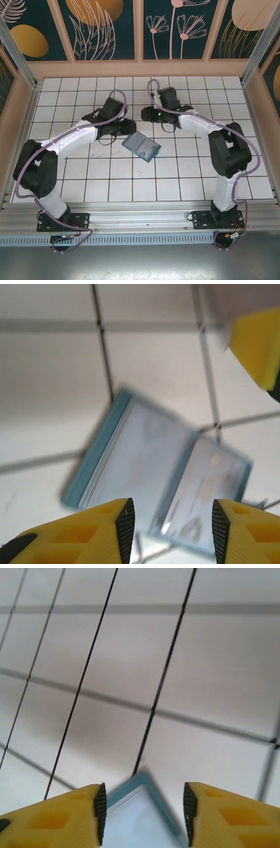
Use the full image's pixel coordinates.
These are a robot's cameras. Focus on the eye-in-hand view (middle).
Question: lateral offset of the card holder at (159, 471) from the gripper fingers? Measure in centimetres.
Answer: 1.1 centimetres left.

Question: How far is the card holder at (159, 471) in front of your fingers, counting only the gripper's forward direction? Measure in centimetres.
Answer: Roughly 9.7 centimetres.

